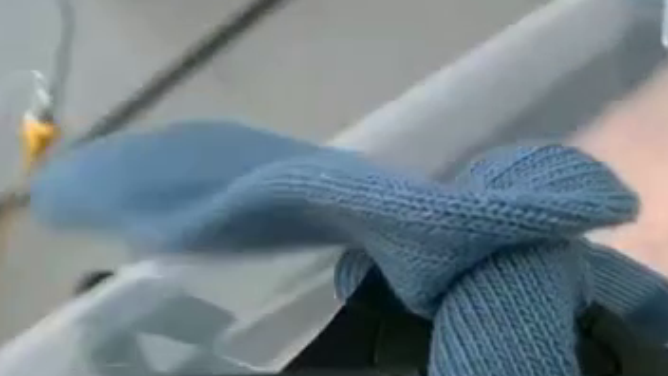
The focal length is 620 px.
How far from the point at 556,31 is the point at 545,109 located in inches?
0.92

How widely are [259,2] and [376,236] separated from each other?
166.4 centimetres

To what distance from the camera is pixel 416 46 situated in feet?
4.54

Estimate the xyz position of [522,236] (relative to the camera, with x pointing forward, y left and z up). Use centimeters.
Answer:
(7.3, -2.3, -0.6)

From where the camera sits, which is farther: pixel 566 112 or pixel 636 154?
pixel 636 154

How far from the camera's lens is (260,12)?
163.9 cm

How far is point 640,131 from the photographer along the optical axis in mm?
271

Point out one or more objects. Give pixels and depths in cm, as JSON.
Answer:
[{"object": "blue-grey knitted cloth", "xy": [492, 251], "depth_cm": 7.5}]

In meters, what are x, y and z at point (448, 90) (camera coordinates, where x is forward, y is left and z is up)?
(0.153, -0.029, 0.025)

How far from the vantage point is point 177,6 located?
1783 millimetres

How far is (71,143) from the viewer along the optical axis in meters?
1.76

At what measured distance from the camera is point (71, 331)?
185 mm

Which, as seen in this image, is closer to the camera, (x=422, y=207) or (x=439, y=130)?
(x=422, y=207)

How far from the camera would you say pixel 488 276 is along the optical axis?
74mm

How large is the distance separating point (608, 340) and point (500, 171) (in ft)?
0.09

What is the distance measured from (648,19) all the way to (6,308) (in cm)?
176.2

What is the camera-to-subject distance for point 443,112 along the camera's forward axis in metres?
0.16

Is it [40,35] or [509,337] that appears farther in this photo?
[40,35]
